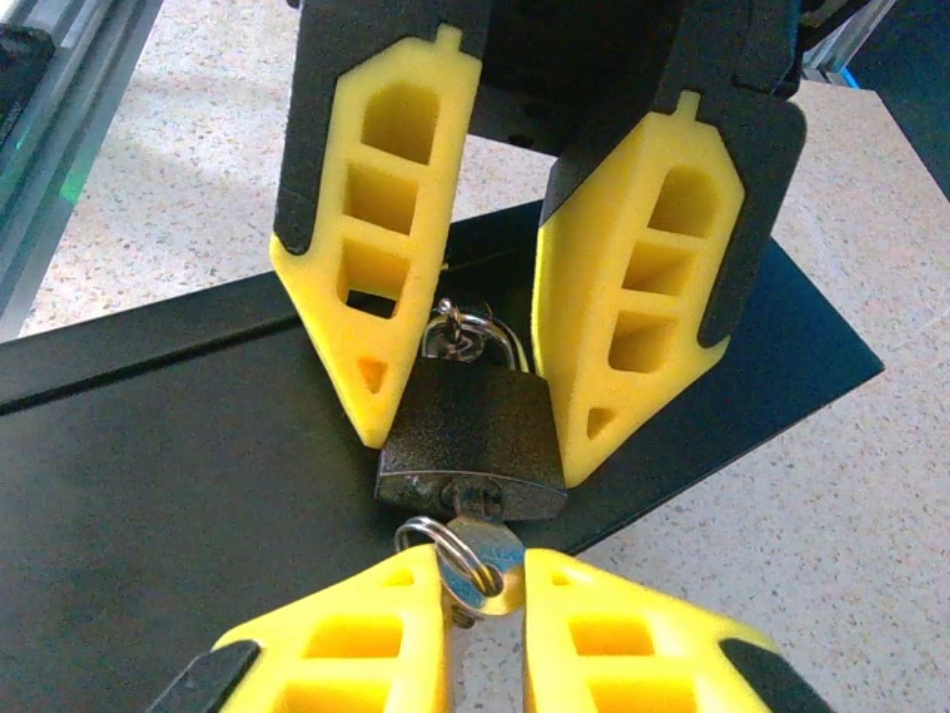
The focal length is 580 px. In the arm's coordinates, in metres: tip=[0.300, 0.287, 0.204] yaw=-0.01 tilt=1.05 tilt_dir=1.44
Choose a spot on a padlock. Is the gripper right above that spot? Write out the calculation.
Padlock: pixel (472, 431)
Where the gripper would land: (485, 578)
Gap right in the image ≈ -0.003 m
Gap up in the image ≈ 0.022 m
Image right, in the arm's axes = (cos(yaw), sin(yaw)) = (cos(-0.01), sin(-0.01)) = (1.000, -0.010)
Image up, in the arm's axes = (-sin(yaw), cos(yaw)) = (0.010, 1.000)
Move = gap right * image right + gap up * image up = -0.003 * (1.000, -0.010) + 0.022 * (0.010, 1.000) = (-0.003, 0.022) m
Goal = tip + move = (0.300, 0.287) + (-0.003, 0.022) = (0.297, 0.309) m
Distance to move = sqrt((-0.003)^2 + 0.022^2) = 0.022 m
Lined up (within 0.02 m)? 0.022 >= 0.02, so no
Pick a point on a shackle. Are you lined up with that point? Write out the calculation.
Shackle: pixel (472, 331)
Where the gripper would land: (485, 578)
Gap right in the image ≈ 0.000 m
Gap up in the image ≈ 0.057 m
Image right, in the arm's axes = (cos(yaw), sin(yaw)) = (cos(-0.01), sin(-0.01)) = (1.000, -0.010)
Image up, in the arm's axes = (-sin(yaw), cos(yaw)) = (0.010, 1.000)
Move = gap right * image right + gap up * image up = 0.000 * (1.000, -0.010) + 0.057 * (0.010, 1.000) = (0.001, 0.057) m
Goal = tip + move = (0.300, 0.287) + (0.001, 0.057) = (0.301, 0.344) m
Distance to move = sqrt(0.001^2 + 0.057^2) = 0.057 m
Lined up (within 0.02 m)? 0.057 >= 0.02, so no
